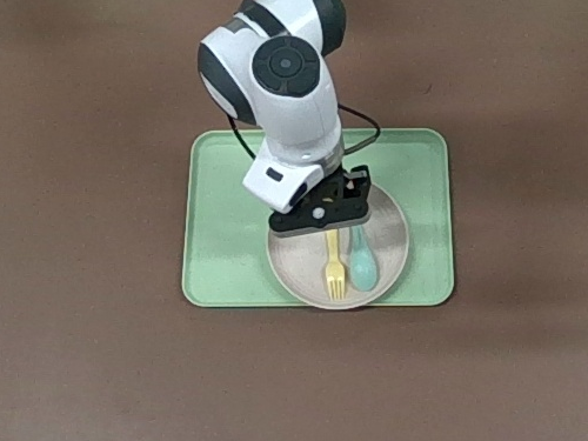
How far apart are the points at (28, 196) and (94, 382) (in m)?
0.30
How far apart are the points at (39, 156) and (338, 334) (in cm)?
53.1
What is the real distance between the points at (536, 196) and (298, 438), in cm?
48.2
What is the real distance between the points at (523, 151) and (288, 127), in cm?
49.1
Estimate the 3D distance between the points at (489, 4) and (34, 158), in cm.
75.7
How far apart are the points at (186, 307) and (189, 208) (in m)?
0.14
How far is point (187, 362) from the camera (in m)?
1.06
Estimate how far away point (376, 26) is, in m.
1.24
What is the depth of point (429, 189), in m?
1.14
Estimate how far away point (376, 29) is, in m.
1.24
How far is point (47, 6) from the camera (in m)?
1.28
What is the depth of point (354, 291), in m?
1.08
